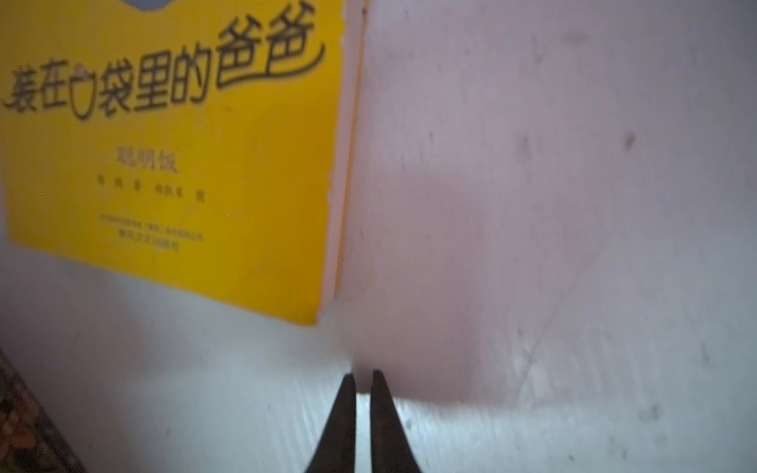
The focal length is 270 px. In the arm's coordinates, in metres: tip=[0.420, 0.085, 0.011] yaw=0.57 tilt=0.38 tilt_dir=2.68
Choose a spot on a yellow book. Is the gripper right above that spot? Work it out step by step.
Yellow book: pixel (177, 115)
Where the gripper would land: (369, 387)
Gap right in the image ≈ -0.059 m
Gap up in the image ≈ 0.086 m
Image right, in the arm's axes = (cos(yaw), sin(yaw)) = (cos(0.57), sin(0.57)) = (0.842, 0.540)
Image up, in the arm's axes = (-sin(yaw), cos(yaw)) = (-0.540, 0.842)
Move = gap right · image right + gap up · image up = -0.059 · (0.842, 0.540) + 0.086 · (-0.540, 0.842) = (-0.096, 0.041) m
New position = tip + move = (0.420, 0.085) + (-0.096, 0.041) = (0.324, 0.126) m
Distance to move = √((-0.096)² + 0.041²) = 0.104 m
Lined up (within 0.02 m)? 0.104 ≥ 0.02, so no
